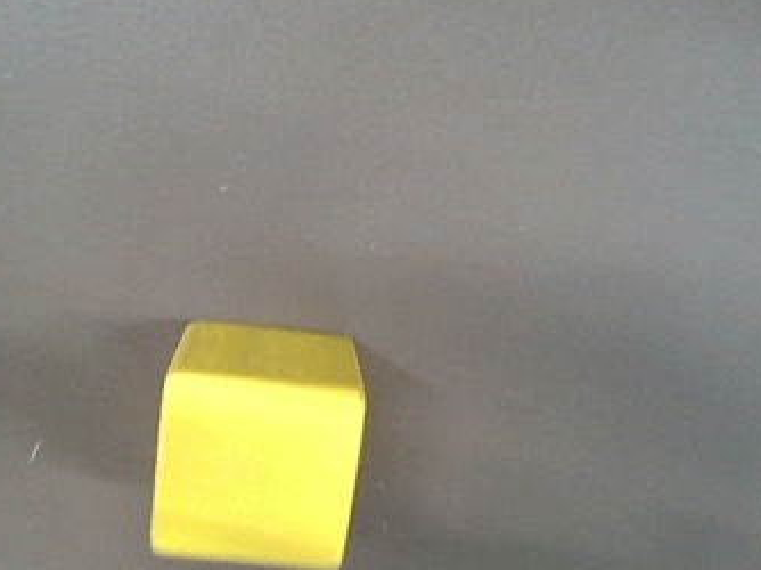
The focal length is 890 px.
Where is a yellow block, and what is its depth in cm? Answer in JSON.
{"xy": [263, 411], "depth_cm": 21.7}
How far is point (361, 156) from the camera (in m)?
0.250
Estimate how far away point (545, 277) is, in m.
0.257
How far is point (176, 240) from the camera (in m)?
0.256
